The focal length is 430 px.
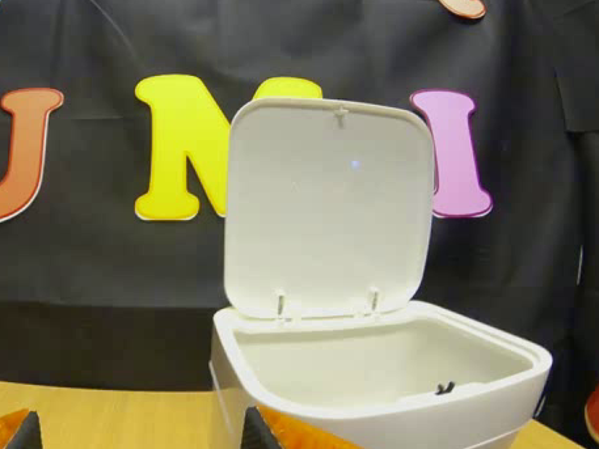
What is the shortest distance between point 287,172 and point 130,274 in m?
0.442

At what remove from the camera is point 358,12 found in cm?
81.8

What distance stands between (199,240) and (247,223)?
39.0 centimetres

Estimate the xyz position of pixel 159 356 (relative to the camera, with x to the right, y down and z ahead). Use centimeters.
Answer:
(-22.7, 25.7, 64.9)

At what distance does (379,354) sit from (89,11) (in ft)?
2.619

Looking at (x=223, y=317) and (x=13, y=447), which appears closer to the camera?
(x=13, y=447)

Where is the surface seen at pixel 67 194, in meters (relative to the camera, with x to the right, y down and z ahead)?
(-0.379, -0.062, 0.615)

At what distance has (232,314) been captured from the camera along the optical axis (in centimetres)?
32.3

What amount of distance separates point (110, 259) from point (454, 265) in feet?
2.144

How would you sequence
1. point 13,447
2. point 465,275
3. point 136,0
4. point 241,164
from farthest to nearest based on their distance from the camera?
point 465,275 → point 136,0 → point 241,164 → point 13,447

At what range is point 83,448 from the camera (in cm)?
41.7

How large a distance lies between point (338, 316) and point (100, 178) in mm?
496

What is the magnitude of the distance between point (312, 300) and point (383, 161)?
139 mm

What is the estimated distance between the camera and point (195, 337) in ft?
2.196

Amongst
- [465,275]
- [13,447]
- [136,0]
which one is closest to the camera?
[13,447]

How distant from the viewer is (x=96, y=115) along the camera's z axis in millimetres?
638

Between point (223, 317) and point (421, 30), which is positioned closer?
point (223, 317)

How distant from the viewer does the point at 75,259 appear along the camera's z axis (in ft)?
2.008

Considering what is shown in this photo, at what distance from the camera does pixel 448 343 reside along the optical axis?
1.007 feet

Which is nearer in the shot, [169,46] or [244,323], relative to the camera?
[244,323]

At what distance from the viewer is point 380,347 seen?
1.144 ft

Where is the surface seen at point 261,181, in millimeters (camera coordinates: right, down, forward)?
(-28, -37, 315)

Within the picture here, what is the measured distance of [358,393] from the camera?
0.346m
